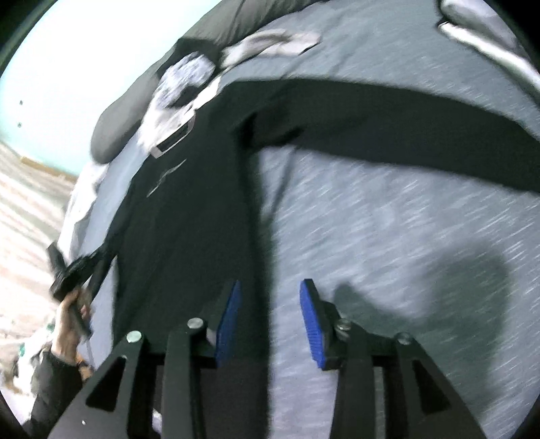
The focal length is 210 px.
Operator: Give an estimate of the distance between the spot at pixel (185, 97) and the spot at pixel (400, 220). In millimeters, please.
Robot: Approx. 604 millimeters.
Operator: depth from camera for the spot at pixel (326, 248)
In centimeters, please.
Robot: Approx. 17.1 centimeters.
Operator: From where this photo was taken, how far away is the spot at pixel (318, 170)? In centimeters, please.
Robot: Approx. 20.4 centimeters.
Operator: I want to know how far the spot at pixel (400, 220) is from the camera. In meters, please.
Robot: Approx. 0.139 meters.
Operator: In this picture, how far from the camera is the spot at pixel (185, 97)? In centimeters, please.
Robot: Approx. 46.7 centimeters.
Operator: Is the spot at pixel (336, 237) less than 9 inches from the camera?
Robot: Yes.
